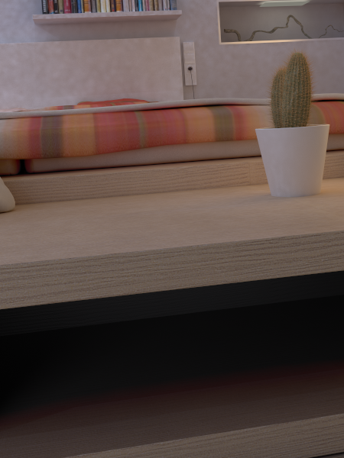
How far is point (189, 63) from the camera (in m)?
4.515
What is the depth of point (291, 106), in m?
1.244
